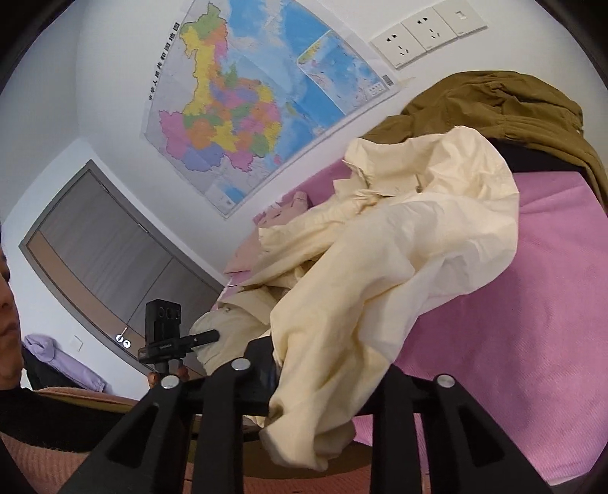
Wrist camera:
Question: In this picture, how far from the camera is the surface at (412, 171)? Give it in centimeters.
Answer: Somewhere near 30.6 centimeters.

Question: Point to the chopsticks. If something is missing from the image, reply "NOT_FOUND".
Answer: NOT_FOUND

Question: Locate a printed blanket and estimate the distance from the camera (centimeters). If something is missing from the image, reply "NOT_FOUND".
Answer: NOT_FOUND

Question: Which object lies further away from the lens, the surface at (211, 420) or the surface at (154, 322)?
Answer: Farther: the surface at (154, 322)

